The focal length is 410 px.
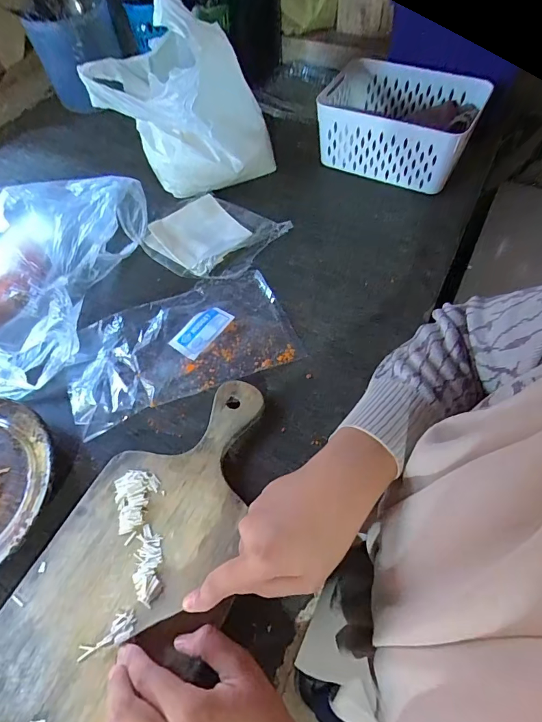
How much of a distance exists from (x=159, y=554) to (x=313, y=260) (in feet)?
1.23

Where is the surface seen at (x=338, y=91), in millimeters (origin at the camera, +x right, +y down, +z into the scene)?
(105, -421, 637)

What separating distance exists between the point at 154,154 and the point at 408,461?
537 mm

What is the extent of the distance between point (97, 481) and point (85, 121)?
0.64m

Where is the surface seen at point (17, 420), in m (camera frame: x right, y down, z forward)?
(-0.253, 0.059, 0.406)

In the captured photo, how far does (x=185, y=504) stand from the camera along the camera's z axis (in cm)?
35.7

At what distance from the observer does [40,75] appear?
2.447ft

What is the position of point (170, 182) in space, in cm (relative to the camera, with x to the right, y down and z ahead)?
(-14.7, -26.2, 59.6)

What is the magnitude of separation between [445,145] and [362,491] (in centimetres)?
47.4

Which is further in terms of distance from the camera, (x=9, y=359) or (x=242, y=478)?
(x=9, y=359)

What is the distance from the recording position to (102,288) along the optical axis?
50.5 centimetres

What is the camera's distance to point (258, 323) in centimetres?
46.9

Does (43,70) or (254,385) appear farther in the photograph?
(43,70)

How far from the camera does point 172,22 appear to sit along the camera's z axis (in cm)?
47.1

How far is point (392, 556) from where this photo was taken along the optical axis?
11.40 inches

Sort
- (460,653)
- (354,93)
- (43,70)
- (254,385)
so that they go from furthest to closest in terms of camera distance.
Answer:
(43,70), (354,93), (254,385), (460,653)

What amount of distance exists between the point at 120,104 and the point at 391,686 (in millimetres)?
669

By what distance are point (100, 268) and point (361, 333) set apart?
32.9 cm

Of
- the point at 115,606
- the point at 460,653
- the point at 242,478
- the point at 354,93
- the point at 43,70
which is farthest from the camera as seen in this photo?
the point at 43,70

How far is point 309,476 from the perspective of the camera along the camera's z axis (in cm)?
29.9

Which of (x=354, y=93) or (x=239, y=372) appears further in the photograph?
(x=354, y=93)

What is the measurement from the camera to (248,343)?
1.491 ft

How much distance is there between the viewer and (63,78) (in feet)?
2.31
